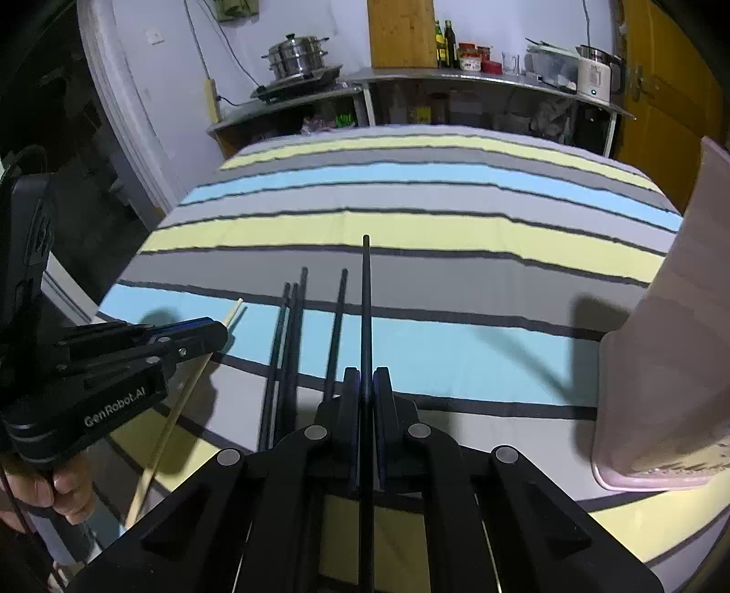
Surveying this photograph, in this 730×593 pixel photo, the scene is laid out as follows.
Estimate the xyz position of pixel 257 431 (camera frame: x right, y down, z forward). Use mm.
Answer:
(-58, 69, 136)

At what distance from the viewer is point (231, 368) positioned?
0.164 metres

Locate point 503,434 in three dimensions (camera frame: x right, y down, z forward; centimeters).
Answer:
(6.8, 6.2, 11.3)

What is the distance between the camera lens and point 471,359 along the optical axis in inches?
5.53

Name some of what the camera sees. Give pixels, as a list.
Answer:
- pinkish upright holder [657,374]

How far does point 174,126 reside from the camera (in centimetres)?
79.8

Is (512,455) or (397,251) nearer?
(512,455)

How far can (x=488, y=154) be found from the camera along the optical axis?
0.280 m

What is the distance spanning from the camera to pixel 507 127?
39.48 inches

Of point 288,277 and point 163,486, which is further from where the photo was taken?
point 288,277

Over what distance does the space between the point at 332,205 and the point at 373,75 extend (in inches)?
37.11

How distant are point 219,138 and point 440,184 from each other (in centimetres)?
128.1

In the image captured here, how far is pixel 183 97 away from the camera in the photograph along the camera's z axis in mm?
758

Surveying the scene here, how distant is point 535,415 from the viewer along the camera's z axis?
4.50 inches

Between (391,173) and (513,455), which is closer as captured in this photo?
(513,455)

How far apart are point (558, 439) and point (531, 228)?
0.533 feet

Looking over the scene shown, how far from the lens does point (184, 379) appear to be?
164mm

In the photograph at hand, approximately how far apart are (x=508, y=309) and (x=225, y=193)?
1.194 ft
